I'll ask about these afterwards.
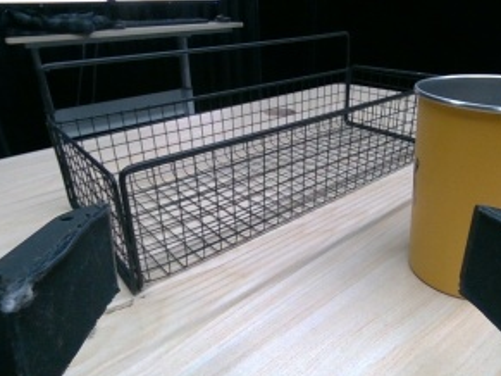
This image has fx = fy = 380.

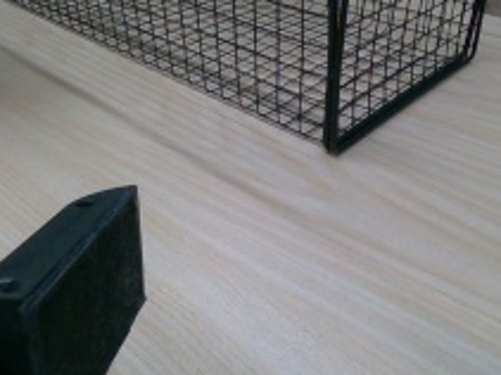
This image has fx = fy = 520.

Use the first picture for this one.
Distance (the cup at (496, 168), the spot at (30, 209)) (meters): 0.35
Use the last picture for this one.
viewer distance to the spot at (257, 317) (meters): 0.17
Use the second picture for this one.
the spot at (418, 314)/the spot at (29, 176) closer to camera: spot at (418, 314)
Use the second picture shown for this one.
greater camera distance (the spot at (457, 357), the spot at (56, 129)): spot at (56, 129)
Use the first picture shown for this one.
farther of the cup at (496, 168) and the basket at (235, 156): basket
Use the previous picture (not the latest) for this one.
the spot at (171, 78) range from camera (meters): 2.29
